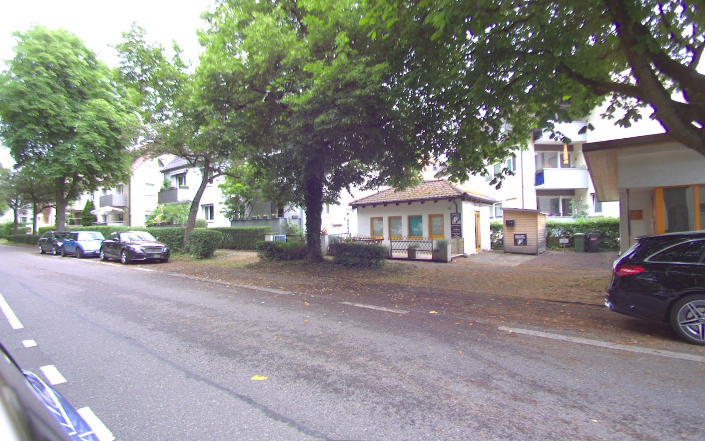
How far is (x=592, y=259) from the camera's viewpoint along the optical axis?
564 inches

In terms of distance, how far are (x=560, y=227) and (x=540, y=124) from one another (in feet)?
45.3

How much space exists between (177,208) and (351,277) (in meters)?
22.2

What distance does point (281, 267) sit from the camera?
12956 millimetres

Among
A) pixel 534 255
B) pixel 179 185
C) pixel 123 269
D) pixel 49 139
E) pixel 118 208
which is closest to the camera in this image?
pixel 123 269

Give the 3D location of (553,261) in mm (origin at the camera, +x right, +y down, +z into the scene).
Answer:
(8030, 1584, 14246)

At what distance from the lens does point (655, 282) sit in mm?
4813

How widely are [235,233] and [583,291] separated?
19.0 m

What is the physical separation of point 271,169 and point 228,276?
4301 millimetres

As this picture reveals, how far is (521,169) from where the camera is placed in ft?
74.4

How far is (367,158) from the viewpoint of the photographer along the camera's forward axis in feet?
43.2

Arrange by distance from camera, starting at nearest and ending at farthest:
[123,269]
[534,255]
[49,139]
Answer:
[123,269] → [534,255] → [49,139]

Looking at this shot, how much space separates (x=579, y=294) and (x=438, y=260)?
7.06 meters

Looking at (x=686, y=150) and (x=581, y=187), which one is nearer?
(x=686, y=150)

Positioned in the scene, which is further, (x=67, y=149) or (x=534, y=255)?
(x=67, y=149)

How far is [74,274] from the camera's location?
41.2 ft

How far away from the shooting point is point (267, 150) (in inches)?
556

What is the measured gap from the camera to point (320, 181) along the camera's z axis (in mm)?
12627

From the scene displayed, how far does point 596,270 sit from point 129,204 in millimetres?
41165

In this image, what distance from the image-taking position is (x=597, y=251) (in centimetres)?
1758

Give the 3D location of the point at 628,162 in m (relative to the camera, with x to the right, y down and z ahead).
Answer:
(8.81, -1.74, 11.48)

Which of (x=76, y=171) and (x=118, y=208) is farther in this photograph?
(x=118, y=208)

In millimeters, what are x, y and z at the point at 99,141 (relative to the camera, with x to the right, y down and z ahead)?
(-17815, -5435, 26383)
